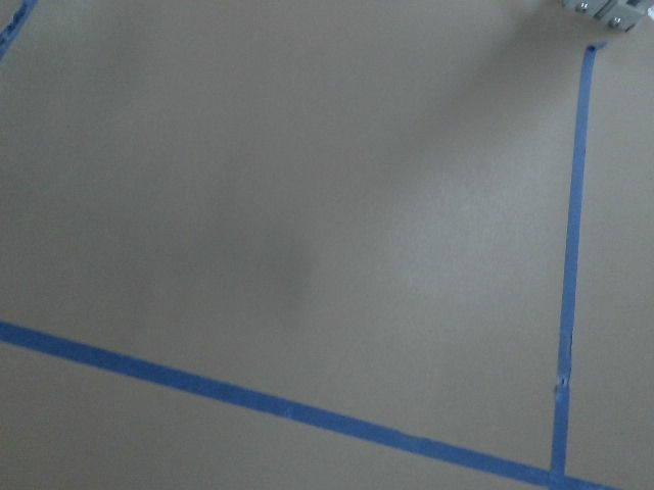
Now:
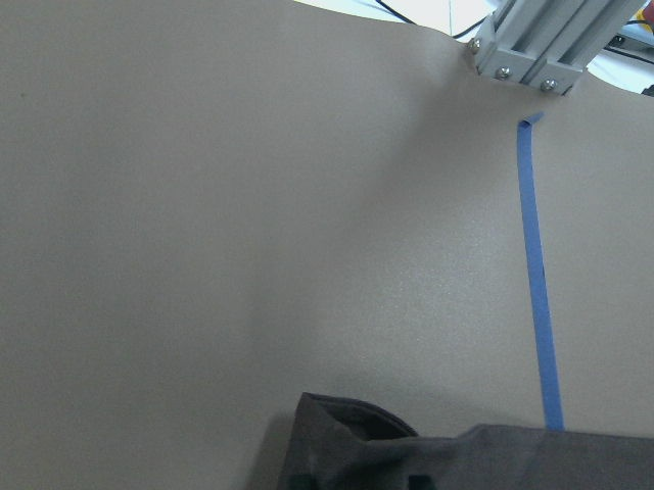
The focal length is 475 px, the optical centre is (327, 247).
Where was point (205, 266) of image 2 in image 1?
[359, 106]
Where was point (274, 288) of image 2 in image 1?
[401, 127]
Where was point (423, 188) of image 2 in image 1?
[508, 81]
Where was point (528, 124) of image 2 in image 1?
[594, 49]
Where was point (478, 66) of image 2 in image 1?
[563, 1]
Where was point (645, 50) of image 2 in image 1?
out of view
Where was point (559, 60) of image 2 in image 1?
[627, 2]
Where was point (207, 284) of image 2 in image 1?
[360, 117]
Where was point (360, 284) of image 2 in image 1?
[456, 136]
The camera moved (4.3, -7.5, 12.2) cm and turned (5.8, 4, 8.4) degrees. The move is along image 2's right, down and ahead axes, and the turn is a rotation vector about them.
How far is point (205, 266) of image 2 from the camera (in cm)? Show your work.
In image 1: (359, 106)
Lens distortion: small
Corrected for the turn = (359, 106) rotated by (-5.8, -4, -8.4) degrees = (309, 156)
Disparity in y = 156 − 266 = -110 px
Pixels from centre = 156 − 247 = -91 px
Depth = (focal length × move down − pixels from centre × move ahead) / disparity = (475 × (-7.5) − (-91) × 12.2) / (-110) = (-3562.5 − (-1110.2)) / (-110) = -2452.3 / (-110) = 22.3 cm
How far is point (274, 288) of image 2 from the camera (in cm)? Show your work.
In image 1: (401, 127)
Lens distortion: small
Corrected for the turn = (401, 127) rotated by (-5.8, -4, -8.4) degrees = (352, 171)
Disparity in y = 171 − 288 = -117 px
Pixels from centre = 171 − 247 = -76 px
Depth = (focal length × move down − pixels from centre × move ahead) / disparity = (475 × (-7.5) − (-76) × 12.2) / (-117) = (-3562.5 − (-927.2)) / (-117) = -2635.3 / (-117) = 22.5 cm
